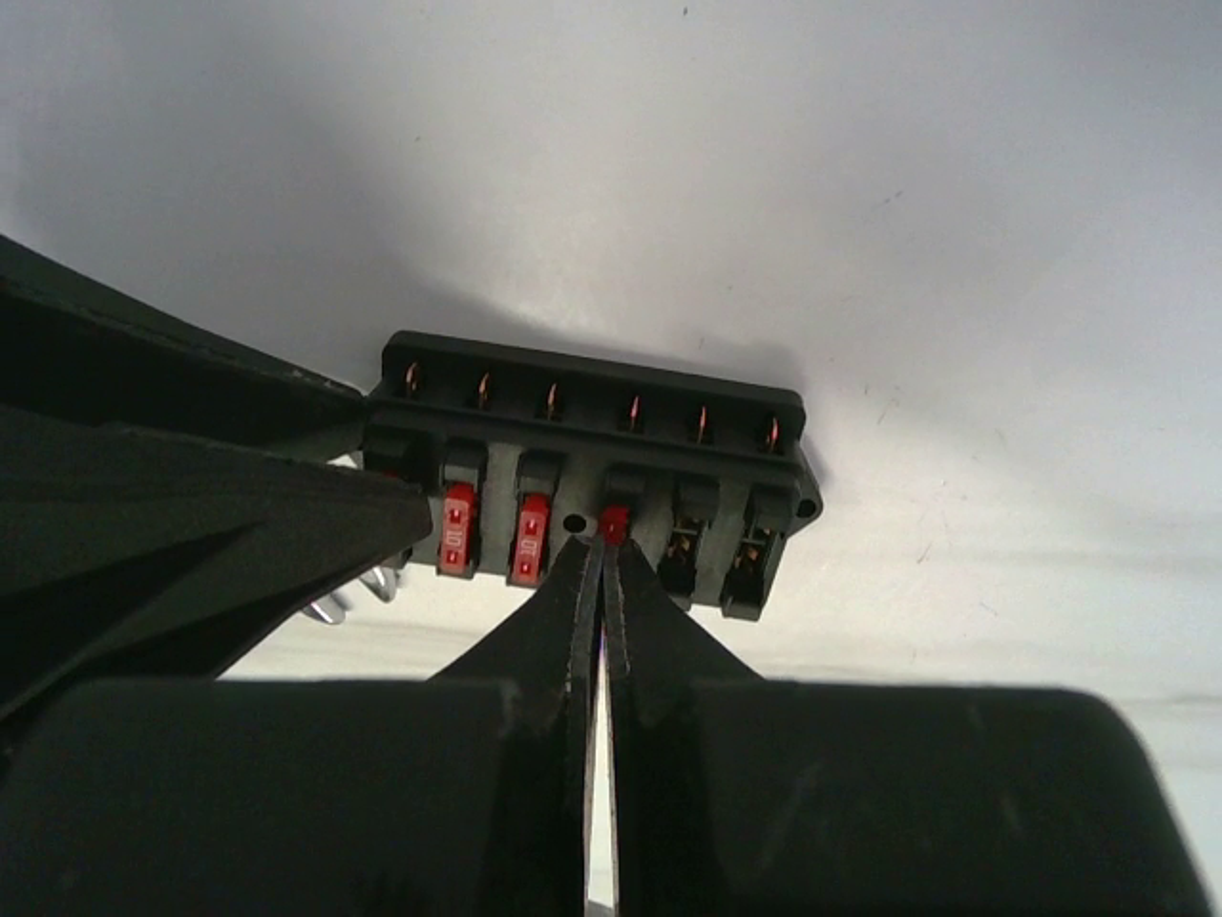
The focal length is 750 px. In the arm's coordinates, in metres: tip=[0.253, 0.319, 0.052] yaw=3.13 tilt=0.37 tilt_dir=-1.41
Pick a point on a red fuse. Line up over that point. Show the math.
Red fuse: at (531, 516)
Spot straight below the gripper: (594, 514)
Error right in the image ~ -0.013 m
Error up in the image ~ 0.003 m
Image right, in the arm's axes = (cos(yaw), sin(yaw)) = (cos(3.13), sin(3.13)) = (-1.000, 0.012)
Image up, in the arm's axes = (-sin(yaw), cos(yaw)) = (-0.012, -1.000)
Move = error right * image right + error up * image up = -0.013 * (-1.000, 0.012) + 0.003 * (-0.012, -1.000) = (0.013, -0.003) m
Target = tip + move = (0.253, 0.319) + (0.013, -0.003) = (0.266, 0.316) m
Distance to move = sqrt(0.013**2 + (-0.003)**2) = 0.013 m
Lined up before moving (within 0.02 m)? 0.013 < 0.02, so yes
